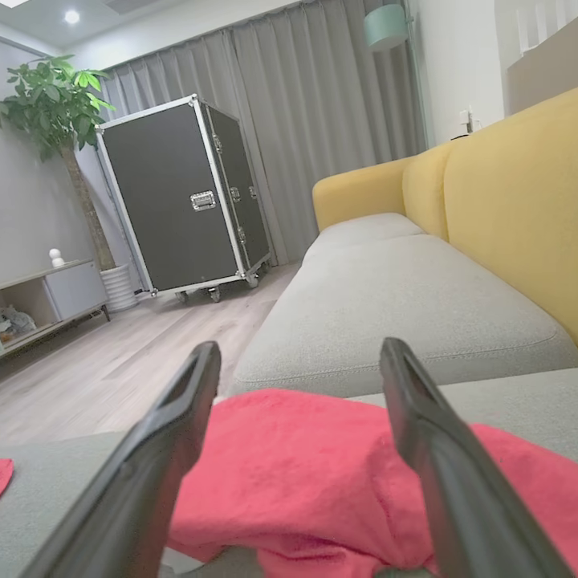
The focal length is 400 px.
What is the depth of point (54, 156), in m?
3.18
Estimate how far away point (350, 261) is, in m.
1.25
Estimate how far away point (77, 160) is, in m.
3.25
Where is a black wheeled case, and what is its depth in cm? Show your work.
Position in the image: (175, 159)
Edges: (158, 106), (217, 286)
Apparent size = √((217 - 158)² + (286 - 106)²) = 189 px
Real size ≈ 117.6 cm
Depth = focal length × real size / apparent size = 400 × 117.6 / 189 = 248.9 cm
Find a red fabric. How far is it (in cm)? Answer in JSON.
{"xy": [299, 488], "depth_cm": 22.6}
